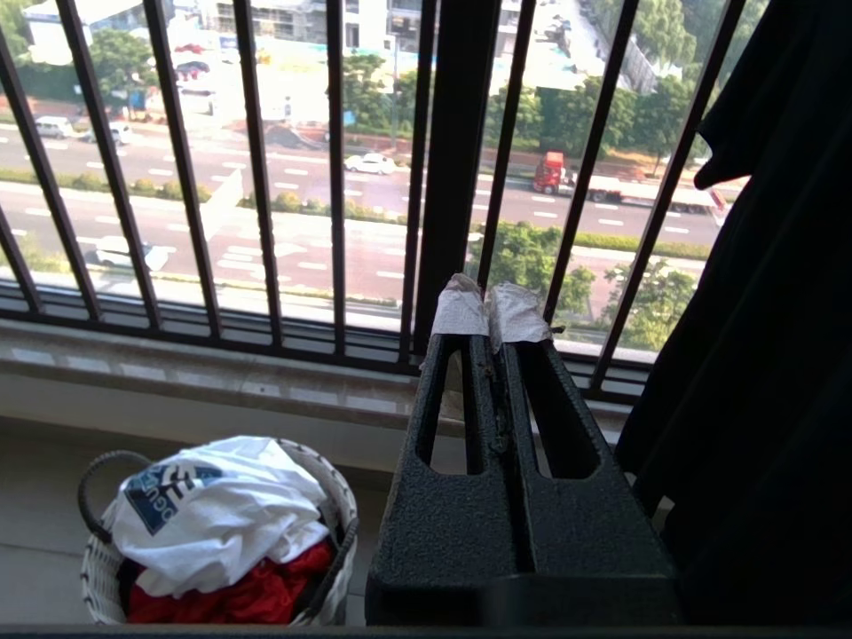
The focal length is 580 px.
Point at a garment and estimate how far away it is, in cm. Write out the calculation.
Location: (221, 516)
Edge pixels: (190, 449), (242, 576)
Span in the image = √((242 − 190)² + (576 − 449)²) = 137 px
Physical span ≈ 19.6 cm
Depth = focal length × physical span / span in the image = 580 × 19.6 / 137 = 83.0 cm
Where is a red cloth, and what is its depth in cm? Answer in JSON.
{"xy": [240, 600], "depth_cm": 75.1}
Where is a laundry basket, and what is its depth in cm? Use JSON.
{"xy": [99, 577], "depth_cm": 81.3}
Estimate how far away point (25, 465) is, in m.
1.273
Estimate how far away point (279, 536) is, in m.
0.791
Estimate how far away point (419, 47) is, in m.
0.809
